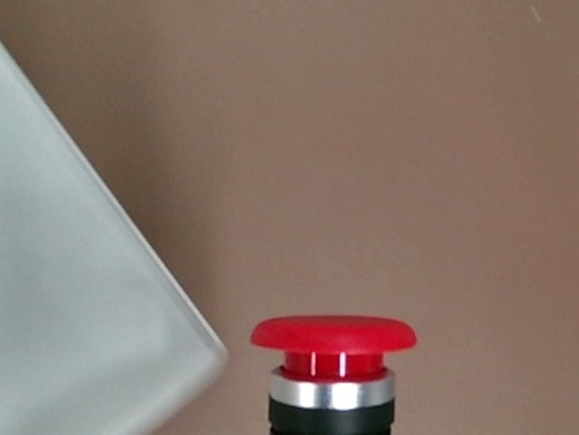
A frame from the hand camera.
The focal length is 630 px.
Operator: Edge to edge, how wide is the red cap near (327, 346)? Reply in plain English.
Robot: The estimated width of the red cap near (327, 346) is 1.4 centimetres.
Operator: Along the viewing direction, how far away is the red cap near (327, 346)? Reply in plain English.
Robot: In camera coordinates, the red cap near (327, 346) has a depth of 13.8 centimetres.
